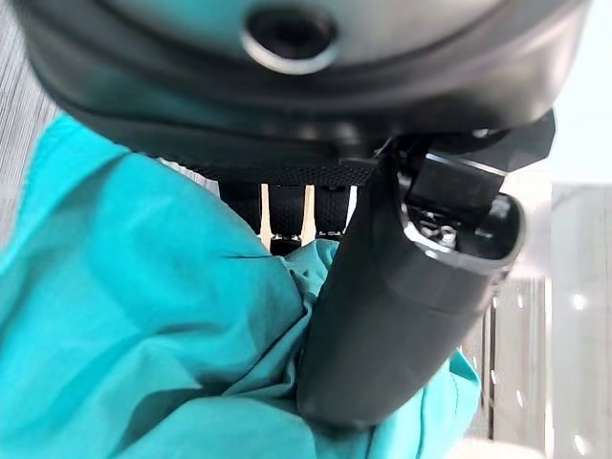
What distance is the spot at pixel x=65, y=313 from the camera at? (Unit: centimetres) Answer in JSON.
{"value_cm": 9}
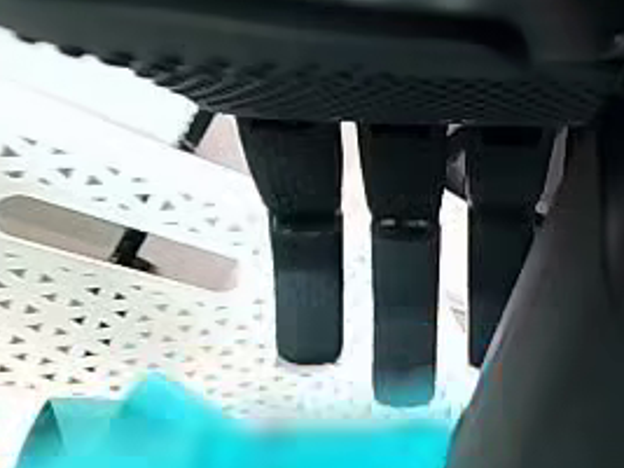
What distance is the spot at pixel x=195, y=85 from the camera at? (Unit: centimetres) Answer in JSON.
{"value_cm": 9}
